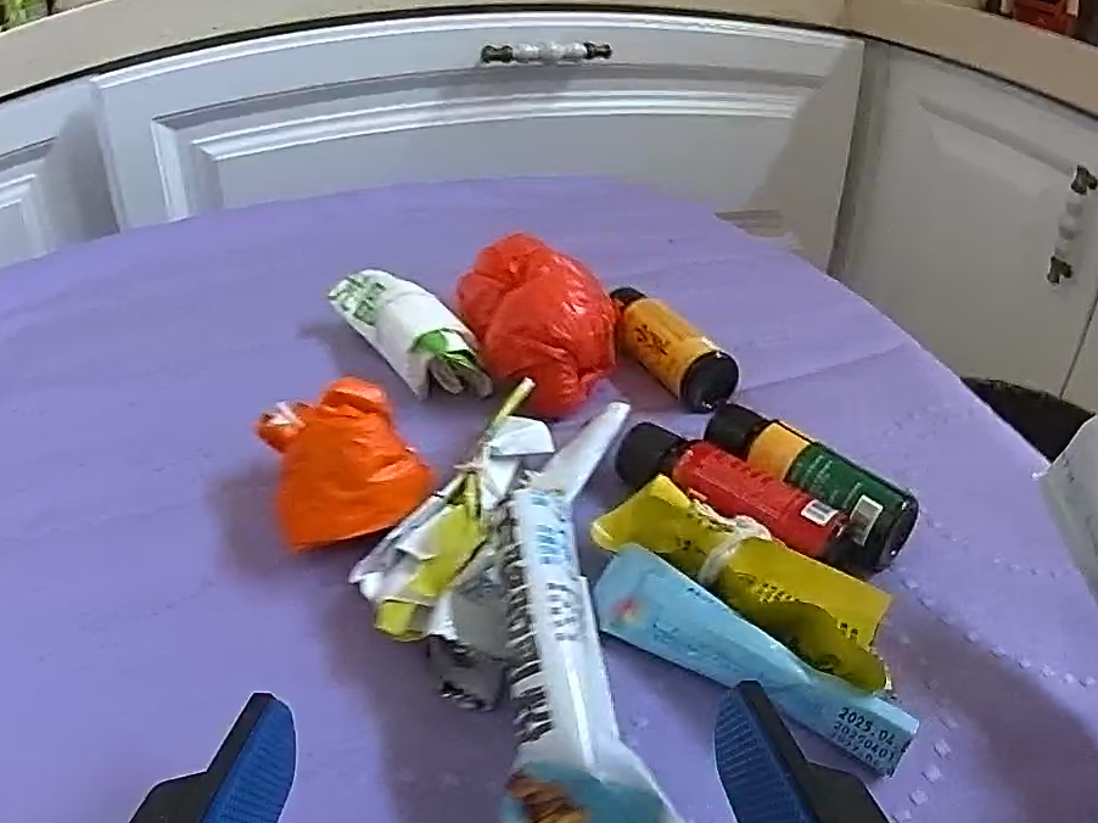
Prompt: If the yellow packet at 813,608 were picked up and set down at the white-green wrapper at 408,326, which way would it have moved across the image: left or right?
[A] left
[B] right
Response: A

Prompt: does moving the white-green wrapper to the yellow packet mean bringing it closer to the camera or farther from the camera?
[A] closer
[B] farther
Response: A

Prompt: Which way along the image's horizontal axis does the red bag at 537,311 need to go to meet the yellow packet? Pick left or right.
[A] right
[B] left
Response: A

